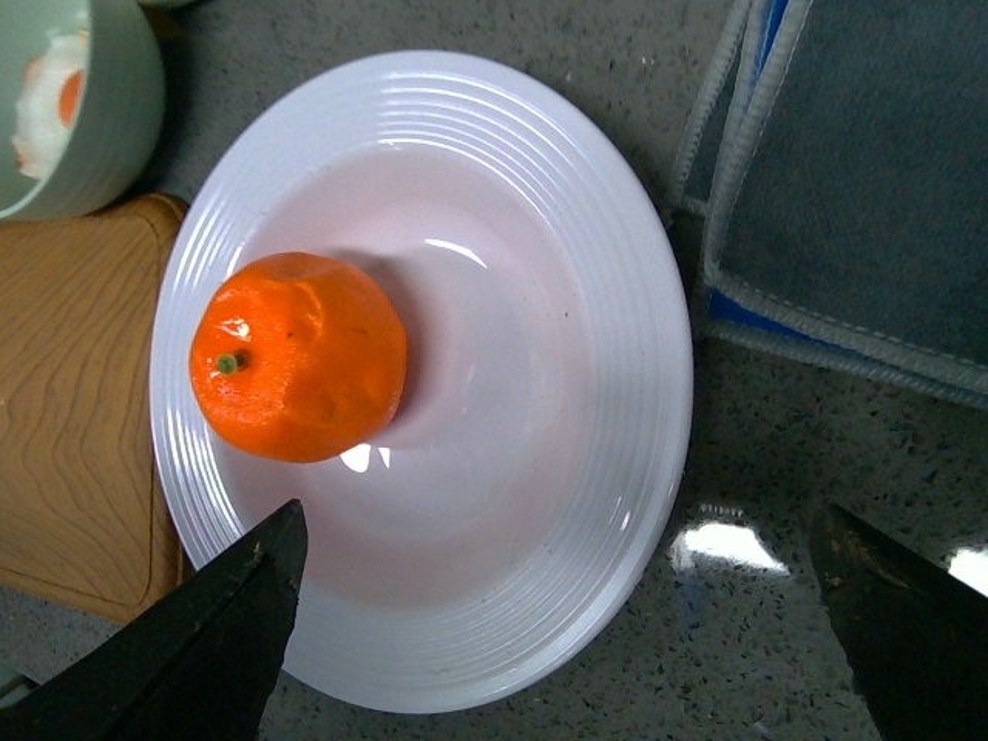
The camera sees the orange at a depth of 18.7 centimeters.
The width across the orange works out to 7.1 centimeters.
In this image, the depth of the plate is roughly 17.0 centimeters.
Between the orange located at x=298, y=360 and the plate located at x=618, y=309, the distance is 9.7 centimeters.
